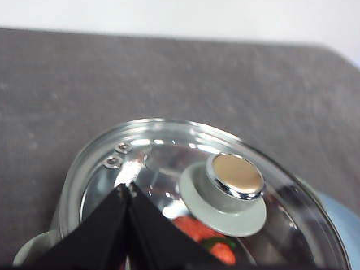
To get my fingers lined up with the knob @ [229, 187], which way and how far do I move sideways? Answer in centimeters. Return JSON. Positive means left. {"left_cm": -7.2}
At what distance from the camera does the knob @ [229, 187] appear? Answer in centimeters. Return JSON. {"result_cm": 25.9}
